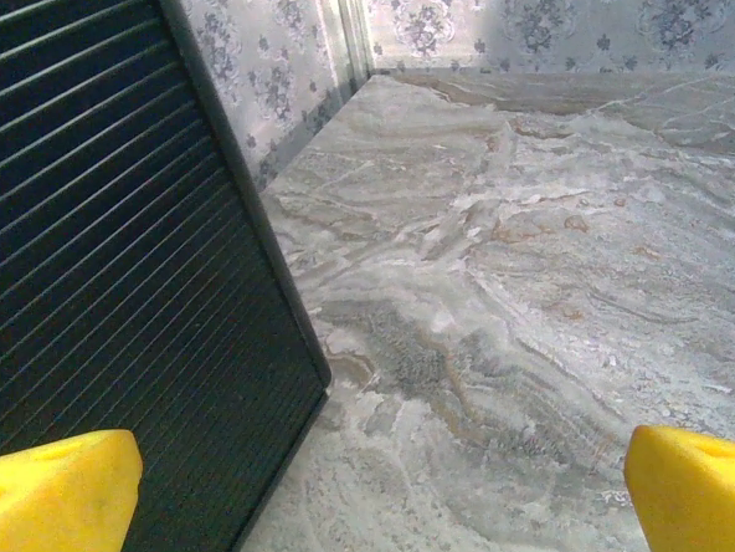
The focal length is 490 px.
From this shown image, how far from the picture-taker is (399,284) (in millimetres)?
285

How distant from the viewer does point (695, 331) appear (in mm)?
224

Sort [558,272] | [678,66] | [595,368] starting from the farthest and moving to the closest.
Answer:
[678,66]
[558,272]
[595,368]

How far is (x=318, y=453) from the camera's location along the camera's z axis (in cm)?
21.7

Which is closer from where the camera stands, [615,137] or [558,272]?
[558,272]

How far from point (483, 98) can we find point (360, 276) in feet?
0.79

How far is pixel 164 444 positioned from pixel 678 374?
207mm

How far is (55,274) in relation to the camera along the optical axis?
100 mm

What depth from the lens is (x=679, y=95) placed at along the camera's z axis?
0.38 m

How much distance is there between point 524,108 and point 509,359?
26.3 cm

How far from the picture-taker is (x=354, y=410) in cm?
22.9

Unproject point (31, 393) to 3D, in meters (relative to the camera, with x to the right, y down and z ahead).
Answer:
(-0.069, 0.024, 0.100)

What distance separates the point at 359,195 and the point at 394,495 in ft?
0.73

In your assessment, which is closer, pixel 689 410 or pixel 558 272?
pixel 689 410

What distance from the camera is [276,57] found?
446mm

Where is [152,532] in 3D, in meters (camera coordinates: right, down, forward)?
(-0.062, 0.074, 0.139)

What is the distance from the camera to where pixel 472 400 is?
221 mm

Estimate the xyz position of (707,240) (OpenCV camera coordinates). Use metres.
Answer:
(0.187, -0.019, 0.263)

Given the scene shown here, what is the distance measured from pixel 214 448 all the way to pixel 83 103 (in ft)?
0.35

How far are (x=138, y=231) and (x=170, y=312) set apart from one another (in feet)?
0.08

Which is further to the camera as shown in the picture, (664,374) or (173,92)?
(664,374)

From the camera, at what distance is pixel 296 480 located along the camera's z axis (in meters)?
0.21

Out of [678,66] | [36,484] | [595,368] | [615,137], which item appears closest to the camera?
[36,484]
